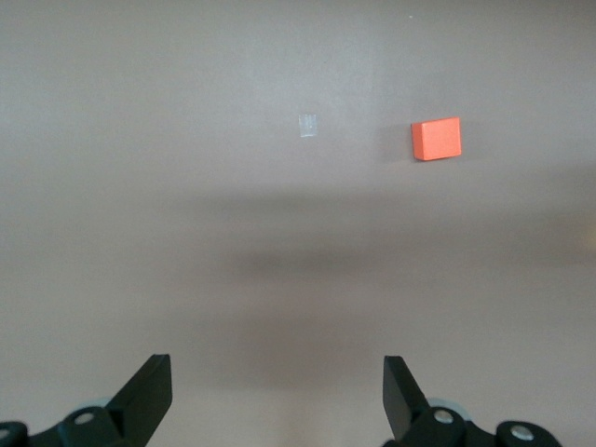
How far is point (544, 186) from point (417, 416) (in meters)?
0.54

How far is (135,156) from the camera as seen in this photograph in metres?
0.53

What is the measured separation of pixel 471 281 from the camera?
1.866 feet

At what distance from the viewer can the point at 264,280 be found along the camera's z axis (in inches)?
22.59

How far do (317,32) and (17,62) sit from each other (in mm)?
414

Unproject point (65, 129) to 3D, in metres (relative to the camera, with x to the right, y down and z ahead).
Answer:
(-0.340, -0.141, 0.516)

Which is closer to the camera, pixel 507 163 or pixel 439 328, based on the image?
pixel 507 163

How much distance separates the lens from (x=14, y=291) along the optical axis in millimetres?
587

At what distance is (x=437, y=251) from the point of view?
0.56 m

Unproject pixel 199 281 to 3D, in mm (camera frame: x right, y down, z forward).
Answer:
(-162, 87, 576)

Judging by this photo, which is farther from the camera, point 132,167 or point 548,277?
point 548,277

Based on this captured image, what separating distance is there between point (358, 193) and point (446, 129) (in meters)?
0.14

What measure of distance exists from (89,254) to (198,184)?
21.4 centimetres

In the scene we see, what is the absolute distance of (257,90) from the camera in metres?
0.50

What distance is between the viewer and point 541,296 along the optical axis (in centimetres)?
57.3

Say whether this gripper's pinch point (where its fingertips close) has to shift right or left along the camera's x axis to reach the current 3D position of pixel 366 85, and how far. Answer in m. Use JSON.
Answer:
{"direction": "right", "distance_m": 0.100}

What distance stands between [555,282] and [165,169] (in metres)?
0.63

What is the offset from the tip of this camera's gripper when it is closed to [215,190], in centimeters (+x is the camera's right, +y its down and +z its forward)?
(-11.7, -11.7, 37.3)

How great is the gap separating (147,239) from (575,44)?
0.66 m

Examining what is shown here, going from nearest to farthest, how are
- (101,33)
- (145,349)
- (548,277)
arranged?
(101,33) < (548,277) < (145,349)

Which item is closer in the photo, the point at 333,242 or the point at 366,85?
the point at 366,85

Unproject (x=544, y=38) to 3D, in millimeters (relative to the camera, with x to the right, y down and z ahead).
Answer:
(323, -251, 475)

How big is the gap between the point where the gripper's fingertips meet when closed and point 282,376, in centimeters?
49.4

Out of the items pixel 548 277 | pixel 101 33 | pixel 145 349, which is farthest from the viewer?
pixel 145 349

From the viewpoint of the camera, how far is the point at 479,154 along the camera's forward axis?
51.7cm

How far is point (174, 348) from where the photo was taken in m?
0.61

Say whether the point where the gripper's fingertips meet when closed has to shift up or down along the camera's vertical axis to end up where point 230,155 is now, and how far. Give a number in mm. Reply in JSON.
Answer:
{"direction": "up", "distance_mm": 167}
